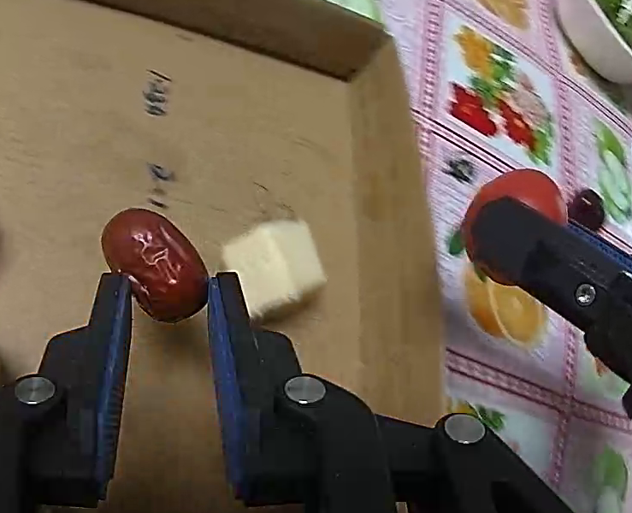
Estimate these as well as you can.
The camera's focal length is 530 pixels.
(1) Please determine how far apart the surface at 540,97 and the surface at 569,72 are.
A: 0.073m B: 0.050m
Solution: A: 0.073m
(2) How far off is the surface at 565,34 from whoever took this picture?
A: 0.406m B: 0.703m
Solution: A: 0.406m
(3) How far away does the surface at 540,97 sit from the point where this was shot?
A: 0.340m B: 0.238m
Solution: A: 0.340m
(4) How much is the distance from the surface at 506,107 to the surface at 565,34?
A: 0.076m B: 0.035m C: 0.016m D: 0.167m
Solution: D: 0.167m
